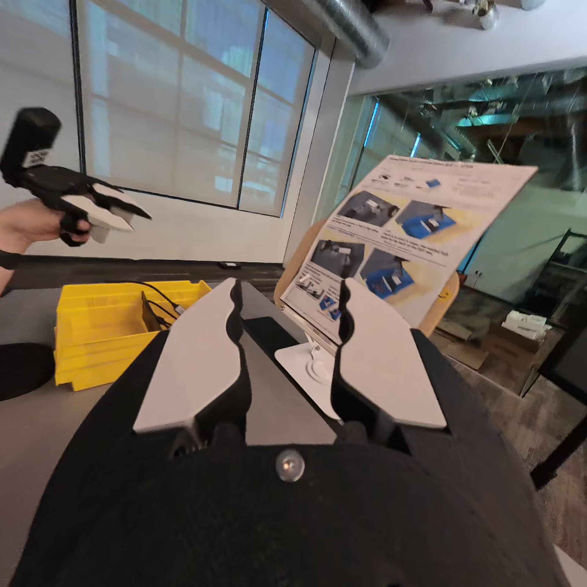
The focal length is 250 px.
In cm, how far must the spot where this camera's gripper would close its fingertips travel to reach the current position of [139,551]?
11.8

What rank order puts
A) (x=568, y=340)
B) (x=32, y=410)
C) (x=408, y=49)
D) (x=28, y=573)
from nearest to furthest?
1. (x=28, y=573)
2. (x=32, y=410)
3. (x=568, y=340)
4. (x=408, y=49)

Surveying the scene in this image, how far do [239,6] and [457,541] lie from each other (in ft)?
12.272

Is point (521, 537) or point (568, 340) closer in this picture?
point (521, 537)

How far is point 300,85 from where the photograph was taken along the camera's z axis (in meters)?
3.089

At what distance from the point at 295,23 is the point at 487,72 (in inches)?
80.20

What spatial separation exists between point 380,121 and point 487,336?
3.685 m

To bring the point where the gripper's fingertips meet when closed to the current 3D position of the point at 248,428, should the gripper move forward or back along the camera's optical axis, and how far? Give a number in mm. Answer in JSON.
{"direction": "forward", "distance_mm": 270}

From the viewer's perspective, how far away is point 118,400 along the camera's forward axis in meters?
0.067

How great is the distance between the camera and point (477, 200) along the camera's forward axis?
40.7cm

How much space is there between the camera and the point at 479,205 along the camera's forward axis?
401mm

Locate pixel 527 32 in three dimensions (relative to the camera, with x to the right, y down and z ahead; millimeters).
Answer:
(1768, -1969, 1861)

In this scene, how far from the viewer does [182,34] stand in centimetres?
224.5

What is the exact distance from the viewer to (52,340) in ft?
1.591

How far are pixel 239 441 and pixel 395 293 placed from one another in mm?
404

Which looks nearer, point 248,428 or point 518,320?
point 248,428

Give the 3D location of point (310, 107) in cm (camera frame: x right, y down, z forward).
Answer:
(21.5, -240.5, 318.4)

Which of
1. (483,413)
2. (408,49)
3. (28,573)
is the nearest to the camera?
(28,573)

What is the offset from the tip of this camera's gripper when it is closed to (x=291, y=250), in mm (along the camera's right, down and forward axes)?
(-25, -671, 3713)

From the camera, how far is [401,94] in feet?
10.537

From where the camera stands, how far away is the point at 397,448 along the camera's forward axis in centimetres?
6.1

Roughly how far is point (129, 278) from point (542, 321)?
4277mm

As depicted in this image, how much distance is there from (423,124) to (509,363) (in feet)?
14.295

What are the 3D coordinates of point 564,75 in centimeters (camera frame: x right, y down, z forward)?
(251.1, -202.1, 227.9)

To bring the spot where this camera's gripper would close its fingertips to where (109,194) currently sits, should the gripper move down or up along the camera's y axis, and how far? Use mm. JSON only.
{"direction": "up", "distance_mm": 154}

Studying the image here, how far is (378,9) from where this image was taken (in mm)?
2712

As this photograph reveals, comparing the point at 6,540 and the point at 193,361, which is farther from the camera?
the point at 6,540
